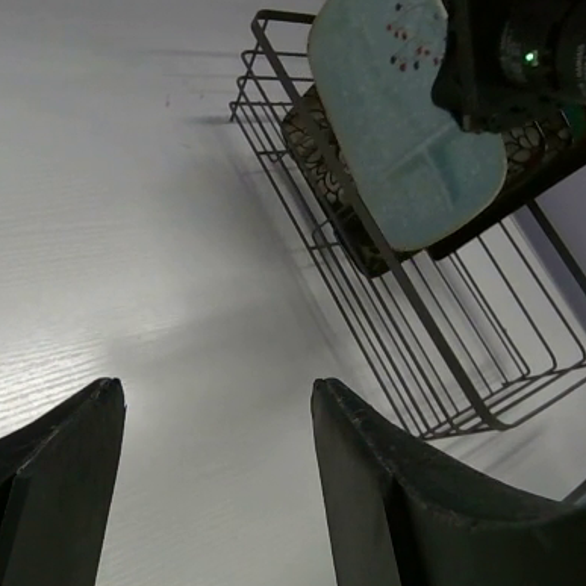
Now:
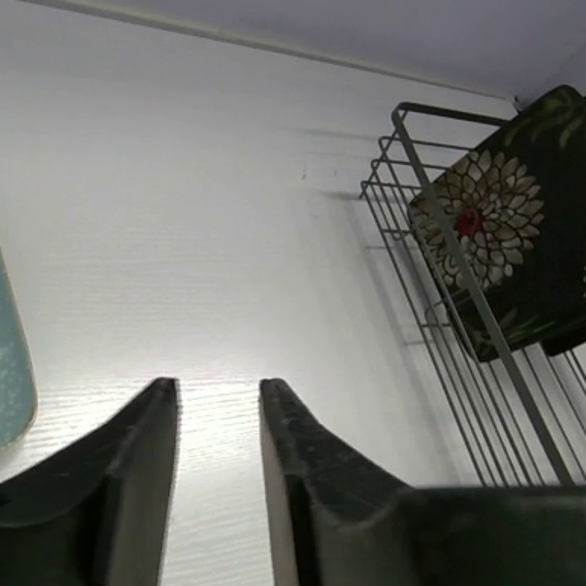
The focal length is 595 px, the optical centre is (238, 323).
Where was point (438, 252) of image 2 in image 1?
[317, 169]
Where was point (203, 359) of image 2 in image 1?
[87, 320]
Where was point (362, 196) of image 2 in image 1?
[233, 118]
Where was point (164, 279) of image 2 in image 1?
[27, 237]
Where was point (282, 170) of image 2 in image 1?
[143, 99]
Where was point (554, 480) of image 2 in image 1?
[453, 380]
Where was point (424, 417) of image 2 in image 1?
[325, 340]
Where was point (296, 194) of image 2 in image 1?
[162, 125]
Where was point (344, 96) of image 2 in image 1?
[200, 11]
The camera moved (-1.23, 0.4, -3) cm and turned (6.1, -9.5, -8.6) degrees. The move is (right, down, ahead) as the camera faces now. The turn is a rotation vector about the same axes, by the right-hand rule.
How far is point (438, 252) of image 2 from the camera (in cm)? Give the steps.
Match in image 1: (317, 169)
Lens distortion: small
With the camera's turn undone = (317, 169) rotated by (-6.1, 9.5, 8.6) degrees = (436, 251)
Parallax in x = 436 - 438 = -2 px, too small to triangulate
Depth ≈ 59.1 cm
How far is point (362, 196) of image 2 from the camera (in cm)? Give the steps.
Match in image 1: (233, 118)
Lens distortion: small
With the camera's turn undone = (233, 118) rotated by (-6.1, 9.5, 8.6) degrees = (357, 193)
Parallax in x = 357 - 362 = -5 px, too small to triangulate
Depth ≈ 64.6 cm
